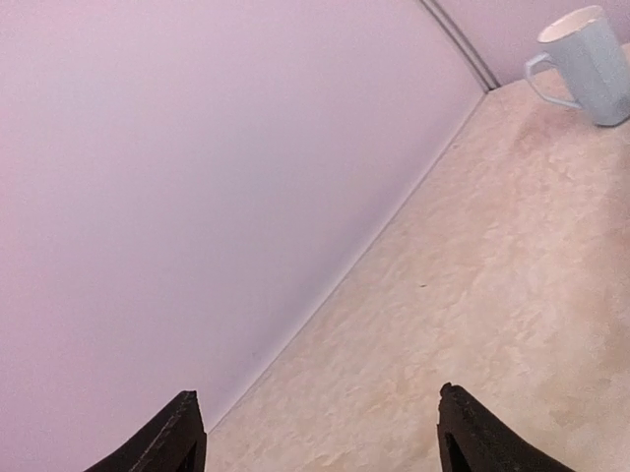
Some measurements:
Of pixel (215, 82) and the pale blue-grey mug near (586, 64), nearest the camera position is the pale blue-grey mug near (586, 64).
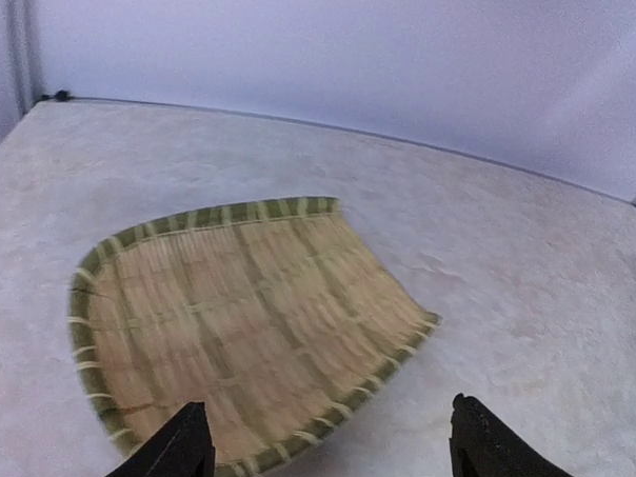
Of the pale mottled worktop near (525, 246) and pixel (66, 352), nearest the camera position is pixel (66, 352).
